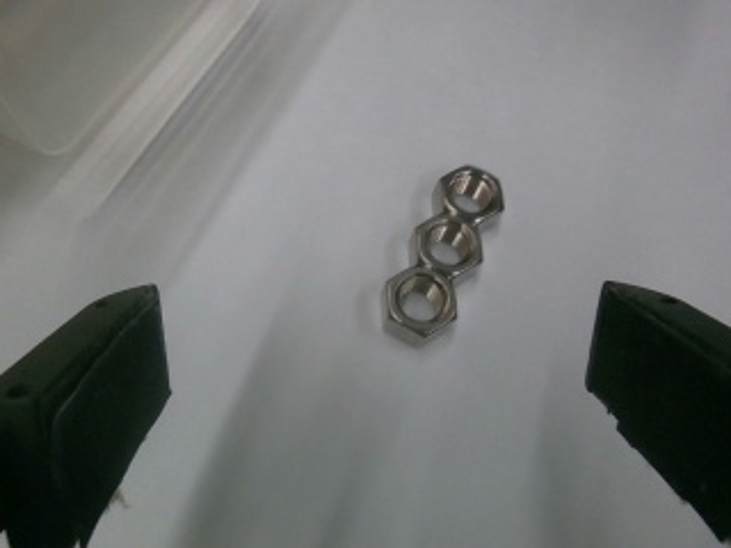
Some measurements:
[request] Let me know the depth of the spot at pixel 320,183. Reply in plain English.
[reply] Its depth is about 17.2 cm.
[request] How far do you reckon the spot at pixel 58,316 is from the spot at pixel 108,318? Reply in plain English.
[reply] It comes to 8.4 cm.
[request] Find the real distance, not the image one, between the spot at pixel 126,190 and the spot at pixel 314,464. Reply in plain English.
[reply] About 10.8 cm, straight-line.
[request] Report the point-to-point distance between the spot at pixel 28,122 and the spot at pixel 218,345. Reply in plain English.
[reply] About 7.9 cm.
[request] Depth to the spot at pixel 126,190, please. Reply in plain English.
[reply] I'd say 16.1 cm.
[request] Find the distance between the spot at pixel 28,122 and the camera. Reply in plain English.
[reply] Close to 12.2 cm.
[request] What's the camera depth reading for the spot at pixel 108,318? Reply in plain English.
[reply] I'd estimate 7.5 cm.
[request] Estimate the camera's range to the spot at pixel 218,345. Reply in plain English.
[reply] The camera is 14.5 cm from the spot at pixel 218,345.
